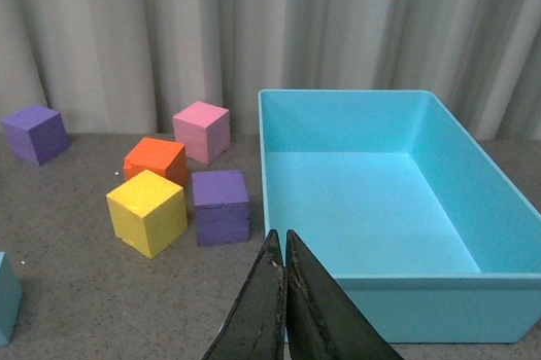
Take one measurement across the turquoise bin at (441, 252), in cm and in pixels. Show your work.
Physical size ≈ 38.6 cm
Opposite edges: (274, 90), (525, 332)
Apparent size = √((525 − 274)² + (332 − 90)²) = 349 px
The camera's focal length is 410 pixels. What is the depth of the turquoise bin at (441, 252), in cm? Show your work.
Depth = focal length × physical size / apparent size = 410 × 38.6 / 349 = 45.3 cm
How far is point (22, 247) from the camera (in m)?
0.46
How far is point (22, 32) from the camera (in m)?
0.58
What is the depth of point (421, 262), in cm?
43.7
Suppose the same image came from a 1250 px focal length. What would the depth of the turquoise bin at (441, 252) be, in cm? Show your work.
Depth = focal length × physical size / apparent size = 1250 × 38.6 / 349 = 138.3 cm
